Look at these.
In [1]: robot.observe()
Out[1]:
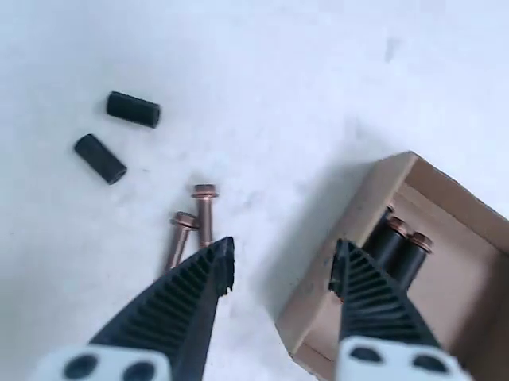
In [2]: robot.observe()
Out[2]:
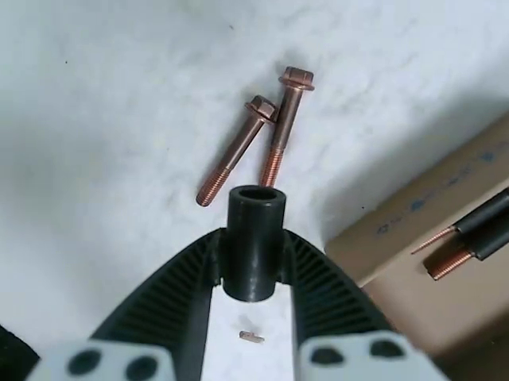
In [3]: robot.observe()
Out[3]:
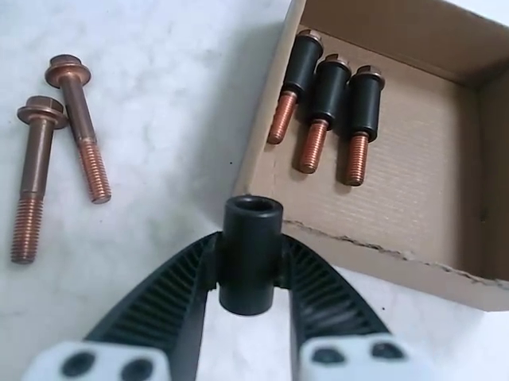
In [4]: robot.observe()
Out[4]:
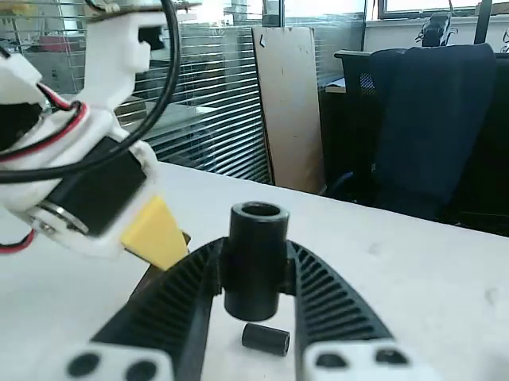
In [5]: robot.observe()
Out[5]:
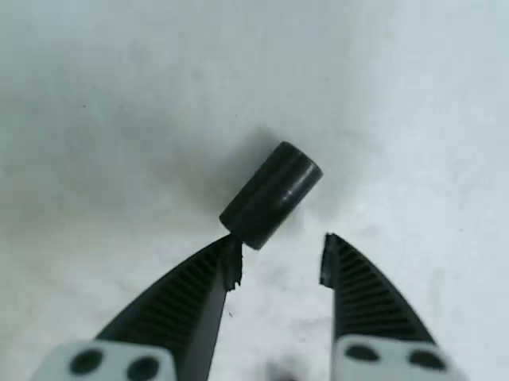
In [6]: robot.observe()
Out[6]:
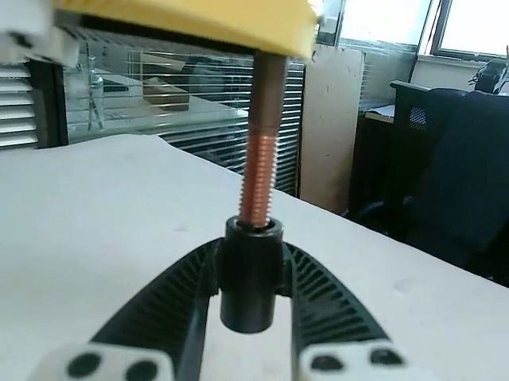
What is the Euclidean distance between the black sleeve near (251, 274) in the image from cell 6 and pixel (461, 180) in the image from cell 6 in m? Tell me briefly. ~0.484 m
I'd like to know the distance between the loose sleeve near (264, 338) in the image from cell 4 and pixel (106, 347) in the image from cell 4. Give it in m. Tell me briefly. Approximately 0.207 m.
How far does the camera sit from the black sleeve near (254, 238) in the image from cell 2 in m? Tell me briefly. Roughly 0.117 m from the viewpoint.
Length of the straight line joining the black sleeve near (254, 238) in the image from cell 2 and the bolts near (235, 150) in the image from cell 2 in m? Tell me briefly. The distance is about 0.095 m.
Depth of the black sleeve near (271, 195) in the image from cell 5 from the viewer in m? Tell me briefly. I'd say 0.112 m.
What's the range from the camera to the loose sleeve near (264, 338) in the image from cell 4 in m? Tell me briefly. The depth is 0.265 m.
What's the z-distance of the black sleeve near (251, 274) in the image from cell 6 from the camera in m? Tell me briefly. About 0.121 m from the camera.
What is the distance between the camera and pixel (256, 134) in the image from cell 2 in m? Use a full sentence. The camera is 0.210 m from pixel (256, 134) in the image from cell 2.
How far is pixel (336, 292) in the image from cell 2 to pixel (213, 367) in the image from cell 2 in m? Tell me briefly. ~0.202 m
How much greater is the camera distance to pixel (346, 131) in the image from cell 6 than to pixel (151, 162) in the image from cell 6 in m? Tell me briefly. 1.277 m, approximately.
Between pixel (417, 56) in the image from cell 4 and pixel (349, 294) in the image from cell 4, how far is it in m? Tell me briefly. Roughly 0.508 m.
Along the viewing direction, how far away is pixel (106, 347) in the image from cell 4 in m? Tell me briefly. Roughly 0.076 m.
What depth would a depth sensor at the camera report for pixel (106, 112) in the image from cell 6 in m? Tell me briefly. Its depth is about 0.855 m.
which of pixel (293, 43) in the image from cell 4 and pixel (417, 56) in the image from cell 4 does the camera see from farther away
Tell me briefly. Pixel (293, 43) in the image from cell 4 is deeper.
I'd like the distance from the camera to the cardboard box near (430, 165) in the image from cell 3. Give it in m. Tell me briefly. Roughly 0.215 m from the viewpoint.
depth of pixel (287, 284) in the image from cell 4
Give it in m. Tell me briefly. The depth is 0.122 m.
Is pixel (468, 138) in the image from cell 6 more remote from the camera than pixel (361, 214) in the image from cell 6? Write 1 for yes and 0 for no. 0
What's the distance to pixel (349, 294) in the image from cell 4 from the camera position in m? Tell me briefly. I'd estimate 0.098 m.
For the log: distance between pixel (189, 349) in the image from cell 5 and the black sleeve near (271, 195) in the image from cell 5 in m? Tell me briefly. Approximately 0.050 m.
